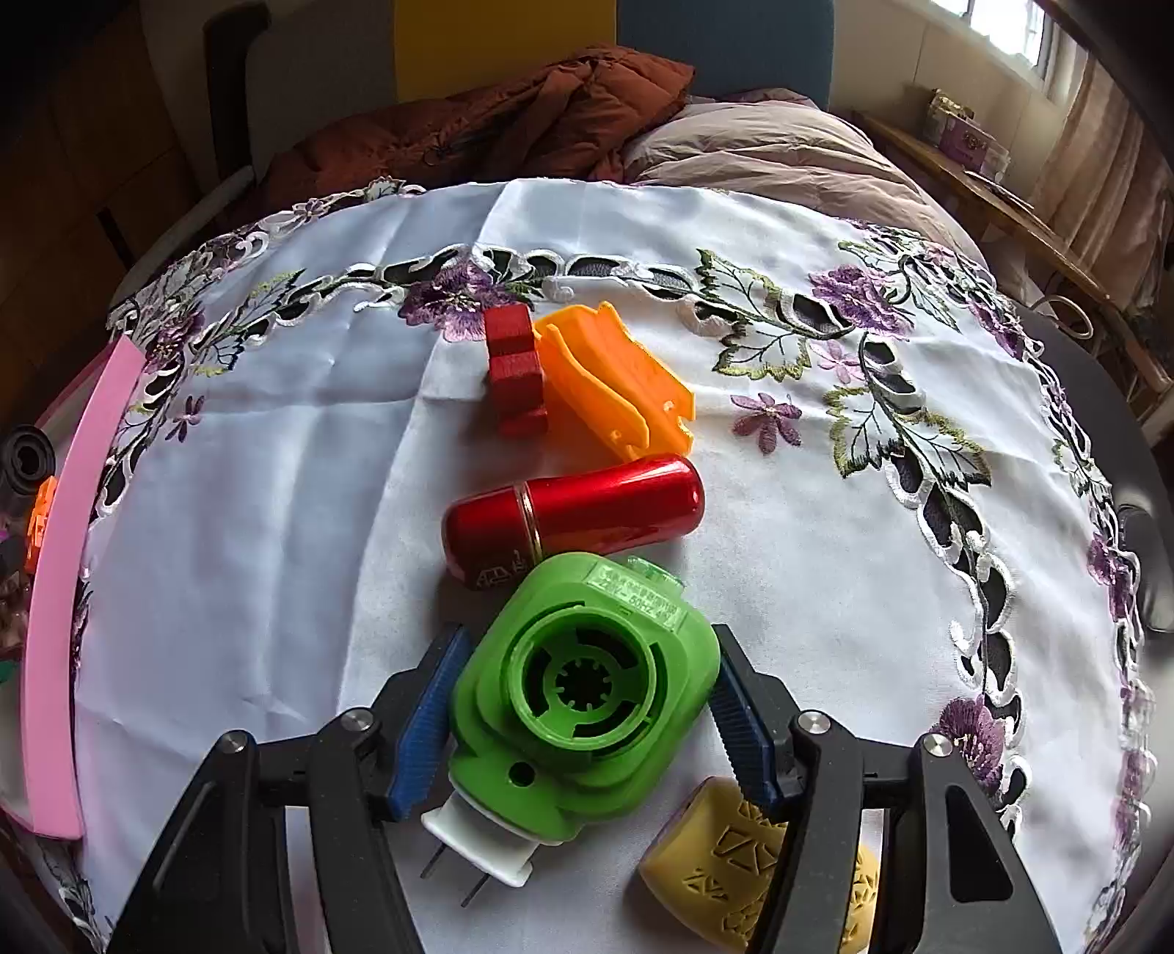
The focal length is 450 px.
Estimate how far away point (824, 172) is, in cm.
28.6
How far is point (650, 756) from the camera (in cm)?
8.0
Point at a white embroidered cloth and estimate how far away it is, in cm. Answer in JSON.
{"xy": [257, 514], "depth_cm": 13.3}
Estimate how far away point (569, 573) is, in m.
0.10
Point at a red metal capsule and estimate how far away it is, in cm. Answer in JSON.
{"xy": [580, 514], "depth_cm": 11.3}
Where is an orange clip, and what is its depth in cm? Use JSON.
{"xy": [617, 382], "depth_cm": 13.1}
